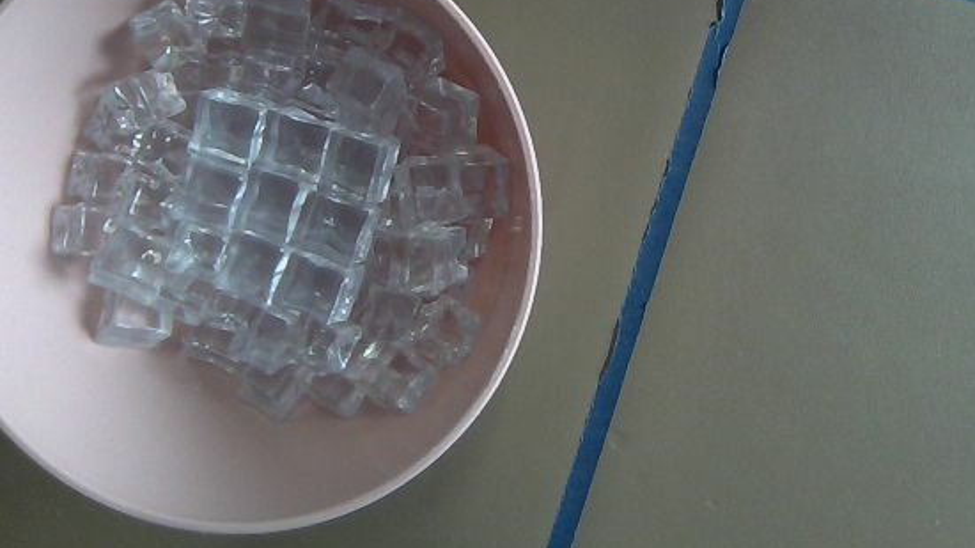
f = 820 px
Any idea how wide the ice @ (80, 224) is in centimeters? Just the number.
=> 2.2
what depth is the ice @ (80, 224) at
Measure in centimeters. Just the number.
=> 30.9
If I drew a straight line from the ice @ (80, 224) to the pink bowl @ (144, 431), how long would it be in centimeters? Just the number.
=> 8.1
